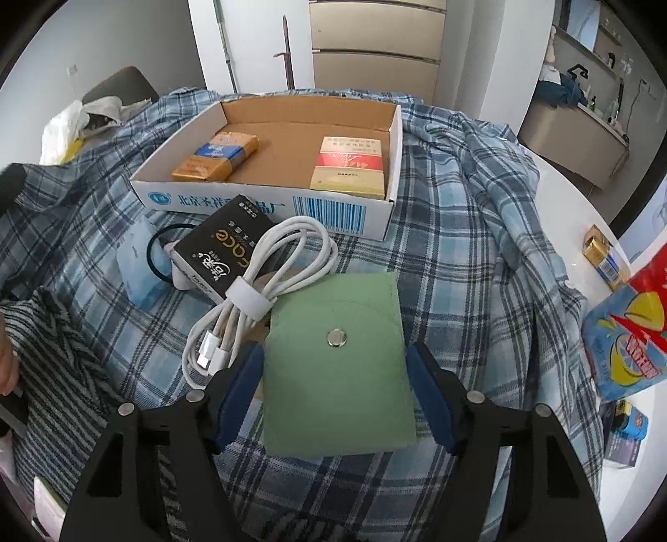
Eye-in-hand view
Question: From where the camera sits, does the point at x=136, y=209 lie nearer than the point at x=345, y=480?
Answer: nope

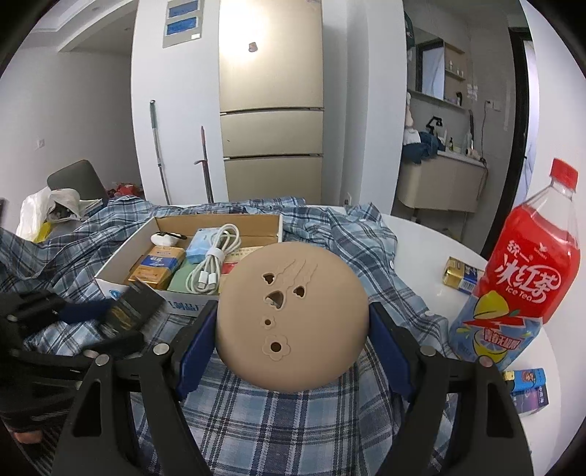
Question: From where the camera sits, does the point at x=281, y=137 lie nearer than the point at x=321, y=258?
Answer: nope

